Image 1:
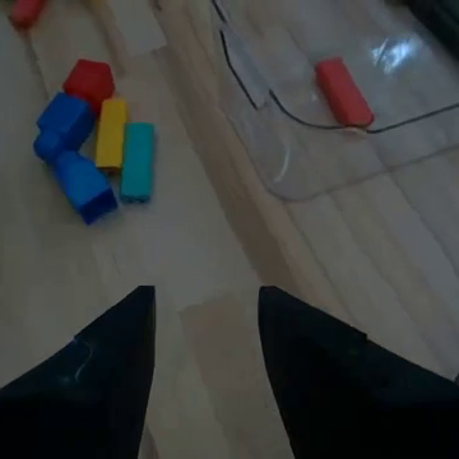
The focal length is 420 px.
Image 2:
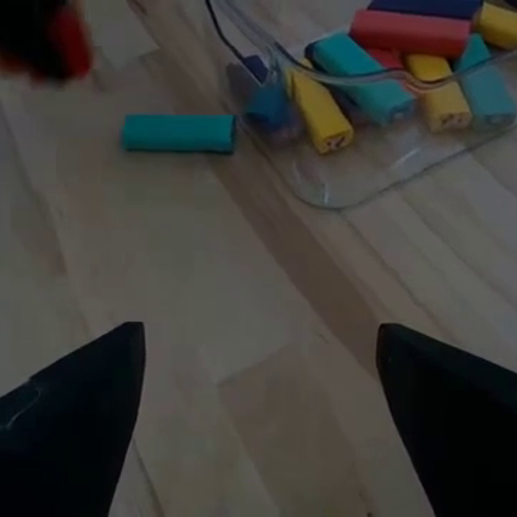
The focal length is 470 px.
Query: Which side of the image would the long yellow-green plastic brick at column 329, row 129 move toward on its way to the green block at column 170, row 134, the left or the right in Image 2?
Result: left
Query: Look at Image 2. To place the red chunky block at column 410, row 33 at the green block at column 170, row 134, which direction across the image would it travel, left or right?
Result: left
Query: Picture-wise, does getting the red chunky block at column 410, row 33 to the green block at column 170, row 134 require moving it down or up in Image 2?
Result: down
